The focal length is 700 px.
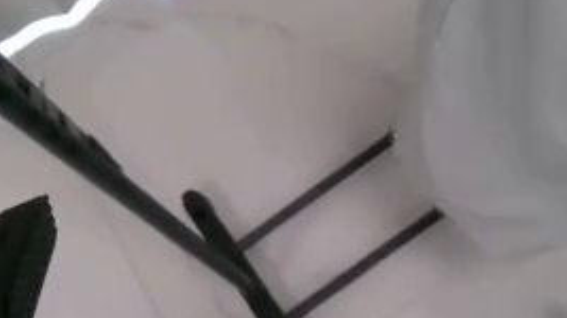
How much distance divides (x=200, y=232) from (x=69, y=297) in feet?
0.84

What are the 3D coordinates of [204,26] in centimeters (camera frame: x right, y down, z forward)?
(-14.4, -23.8, 128.6)

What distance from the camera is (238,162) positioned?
1154 millimetres

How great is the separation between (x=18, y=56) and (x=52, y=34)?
0.08 meters

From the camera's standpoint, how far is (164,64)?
4.177 ft

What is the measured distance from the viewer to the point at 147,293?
3.595 feet

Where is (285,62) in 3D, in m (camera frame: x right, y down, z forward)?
(0.002, -0.163, 1.212)

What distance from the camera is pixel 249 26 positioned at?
1.26m

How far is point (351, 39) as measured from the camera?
3.935 ft

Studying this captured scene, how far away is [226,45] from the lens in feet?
4.12

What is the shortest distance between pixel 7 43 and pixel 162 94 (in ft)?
1.12

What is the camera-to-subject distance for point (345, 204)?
1081mm

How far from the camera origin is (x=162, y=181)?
46.21 inches

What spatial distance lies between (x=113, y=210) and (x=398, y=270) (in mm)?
490

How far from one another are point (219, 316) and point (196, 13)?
57.0 cm

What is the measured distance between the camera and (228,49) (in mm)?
1253

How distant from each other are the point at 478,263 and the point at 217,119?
0.49m

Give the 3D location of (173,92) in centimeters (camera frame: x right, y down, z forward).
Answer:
(-19.7, -11.6, 124.2)
